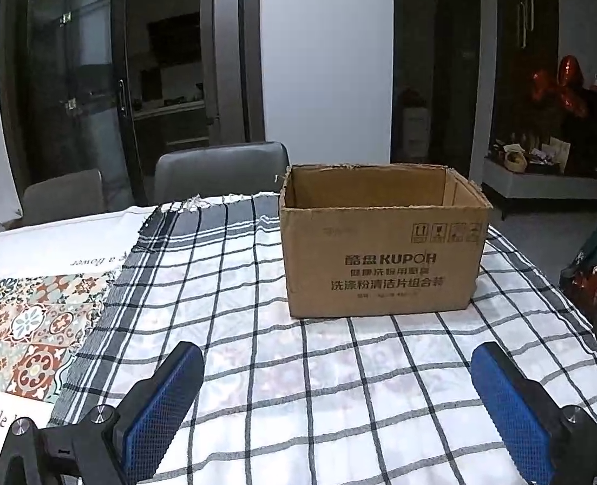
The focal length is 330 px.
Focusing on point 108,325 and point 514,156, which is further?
point 514,156

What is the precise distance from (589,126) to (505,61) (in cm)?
101.3

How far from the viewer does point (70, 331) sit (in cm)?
40.1

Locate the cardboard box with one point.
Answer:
(385, 243)

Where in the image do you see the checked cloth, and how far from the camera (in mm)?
(341, 398), 300 mm

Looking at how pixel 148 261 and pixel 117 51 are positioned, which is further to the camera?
pixel 117 51

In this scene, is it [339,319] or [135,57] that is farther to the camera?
[135,57]

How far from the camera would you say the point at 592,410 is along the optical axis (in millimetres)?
215

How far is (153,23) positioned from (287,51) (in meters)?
2.653

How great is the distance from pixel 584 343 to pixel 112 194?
2.001 m

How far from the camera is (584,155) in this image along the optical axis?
2042mm

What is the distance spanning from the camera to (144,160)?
329.9 cm

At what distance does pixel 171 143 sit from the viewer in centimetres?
323.7

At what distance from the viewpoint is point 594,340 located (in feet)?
0.964

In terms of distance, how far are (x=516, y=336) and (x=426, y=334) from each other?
119mm

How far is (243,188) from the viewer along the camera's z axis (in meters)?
0.826

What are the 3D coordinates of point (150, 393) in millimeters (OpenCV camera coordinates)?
(-43, 42, 81)

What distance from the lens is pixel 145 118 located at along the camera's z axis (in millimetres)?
3101

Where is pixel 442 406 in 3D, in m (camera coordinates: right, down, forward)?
(0.137, 0.161, 0.273)
